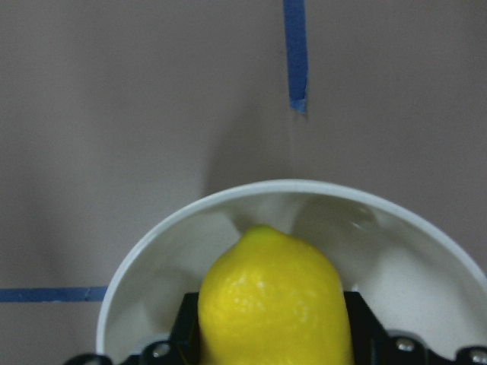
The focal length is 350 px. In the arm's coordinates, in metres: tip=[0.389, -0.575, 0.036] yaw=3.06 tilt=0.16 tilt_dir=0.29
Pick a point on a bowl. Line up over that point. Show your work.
Bowl: at (420, 283)
Going straight down, the gripper lands at: (271, 309)
Error right in the picture ≈ 0.074 m
Error up in the picture ≈ 0.001 m
Picture right, in the arm's axes = (cos(yaw), sin(yaw)) = (cos(3.06), sin(3.06)) = (-0.997, 0.082)
Picture up, in the arm's axes = (-sin(yaw), cos(yaw)) = (-0.082, -0.997)
Move = error right × picture right + error up × picture up = 0.074 × (-0.997, 0.082) + 0.001 × (-0.082, -0.997) = (-0.074, 0.005) m
New position = tip + move = (0.389, -0.575) + (-0.074, 0.005) = (0.315, -0.570) m
Length of the move = √((-0.074)² + 0.005²) = 0.074 m
Already lined up (within 0.02 m)? 0.074 ≥ 0.02, so no
